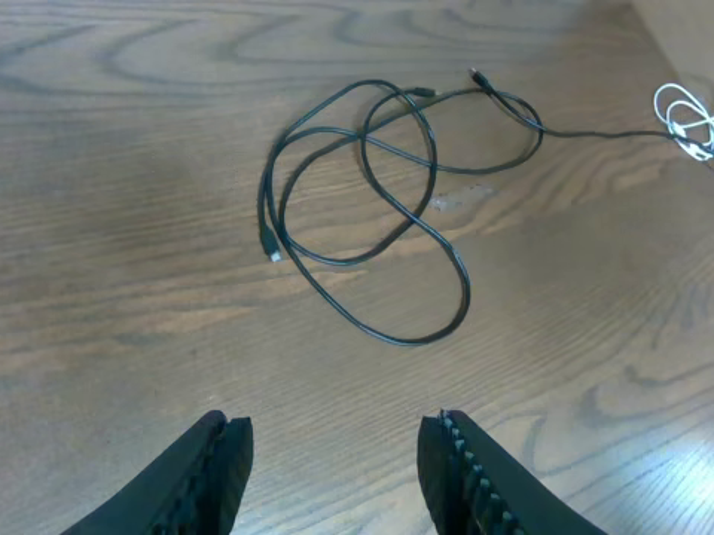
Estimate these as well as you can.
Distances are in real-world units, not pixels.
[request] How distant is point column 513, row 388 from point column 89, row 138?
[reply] About 42.5 cm
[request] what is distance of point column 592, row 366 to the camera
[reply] About 49.6 cm
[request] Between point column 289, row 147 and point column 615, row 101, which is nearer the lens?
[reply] Point column 289, row 147
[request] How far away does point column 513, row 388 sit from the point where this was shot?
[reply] About 45.1 cm
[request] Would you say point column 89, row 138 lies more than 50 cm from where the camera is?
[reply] No
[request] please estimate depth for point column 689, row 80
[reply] About 75.1 cm
